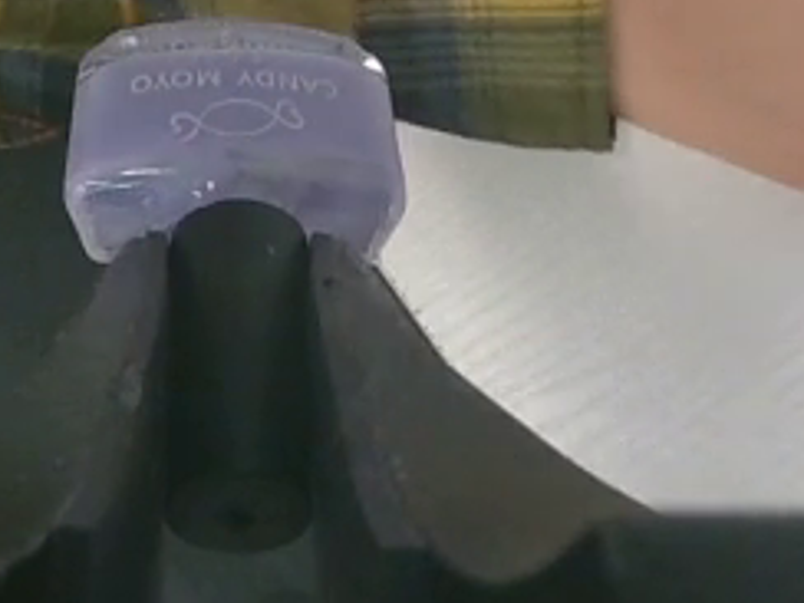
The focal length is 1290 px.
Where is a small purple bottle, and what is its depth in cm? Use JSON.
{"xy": [196, 110], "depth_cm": 15.5}
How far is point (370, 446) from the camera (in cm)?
8.7
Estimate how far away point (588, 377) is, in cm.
32.8
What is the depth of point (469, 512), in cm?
7.4
